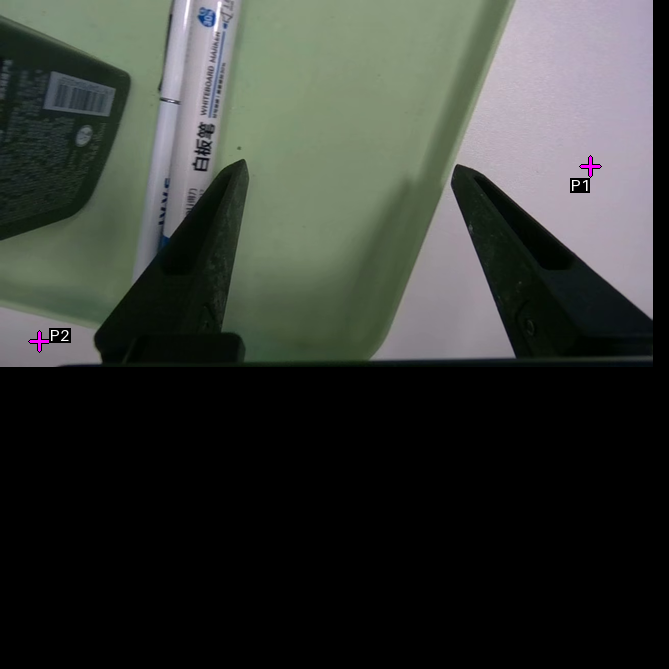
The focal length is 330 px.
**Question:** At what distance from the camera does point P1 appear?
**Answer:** 15.4 cm.

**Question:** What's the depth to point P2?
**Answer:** Somewhere near 14.4 cm.

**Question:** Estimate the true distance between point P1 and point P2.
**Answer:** It comes to 26.4 cm.

